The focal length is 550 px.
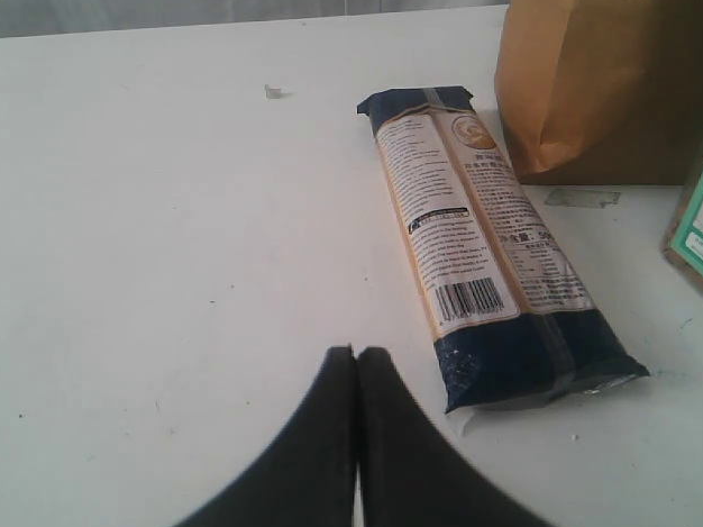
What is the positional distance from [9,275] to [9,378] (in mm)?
83

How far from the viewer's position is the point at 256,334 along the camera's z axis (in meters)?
0.304

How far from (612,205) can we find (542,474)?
214mm

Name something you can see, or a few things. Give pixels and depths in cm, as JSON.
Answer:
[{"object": "bag", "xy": [599, 85], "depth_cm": 32.3}, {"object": "packet", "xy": [486, 253], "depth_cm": 30.9}]

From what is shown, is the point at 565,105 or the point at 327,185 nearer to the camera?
the point at 565,105

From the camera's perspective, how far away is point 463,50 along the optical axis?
0.590 metres

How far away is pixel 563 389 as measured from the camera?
264mm

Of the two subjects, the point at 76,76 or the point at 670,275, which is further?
the point at 76,76

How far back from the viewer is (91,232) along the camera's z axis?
1.218 ft

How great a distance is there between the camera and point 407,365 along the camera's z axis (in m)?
0.287

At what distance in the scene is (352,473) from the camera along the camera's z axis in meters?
0.076

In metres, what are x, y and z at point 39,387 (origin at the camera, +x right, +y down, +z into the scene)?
(-0.156, 0.061, 0.281)

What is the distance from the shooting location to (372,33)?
24.72 inches

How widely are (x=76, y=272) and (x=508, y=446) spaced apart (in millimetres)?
266

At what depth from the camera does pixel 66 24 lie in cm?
71.8

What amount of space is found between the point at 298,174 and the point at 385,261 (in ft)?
0.383

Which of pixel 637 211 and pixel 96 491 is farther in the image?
pixel 637 211

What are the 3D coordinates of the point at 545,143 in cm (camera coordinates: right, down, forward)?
(13.2, -8.2, 37.6)
